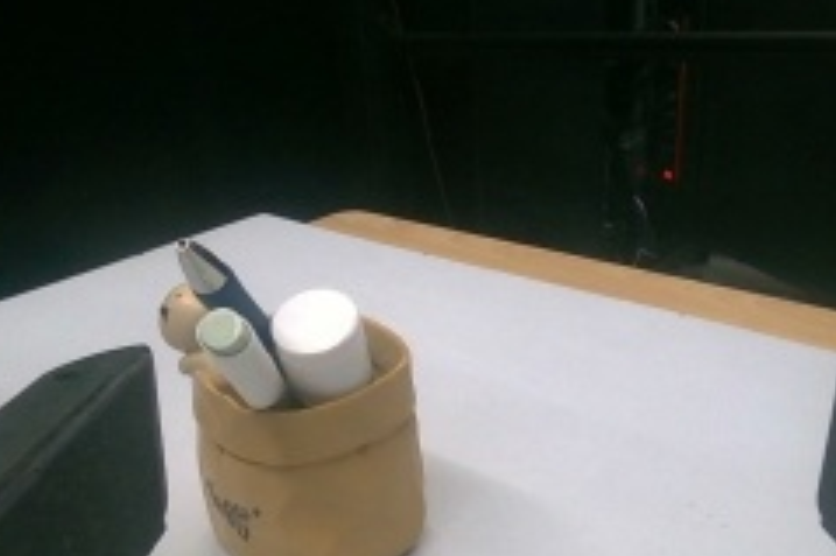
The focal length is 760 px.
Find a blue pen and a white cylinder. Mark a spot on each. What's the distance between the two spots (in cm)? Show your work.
Blue pen: pixel (211, 278), depth ≈ 19.1 cm
White cylinder: pixel (313, 323), depth ≈ 21.6 cm
Offset across the image ≈ 2.5 cm
Depth offset = 21.6 - 19.1 = 2.5 cm
Total distance = sqrt(offset across the image^2 + depth offset^2) = sqrt(2.5^2 + 2.5^2) = 3.5 cm
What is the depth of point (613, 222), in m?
1.95
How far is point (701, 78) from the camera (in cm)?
195.5
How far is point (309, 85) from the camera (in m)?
1.52
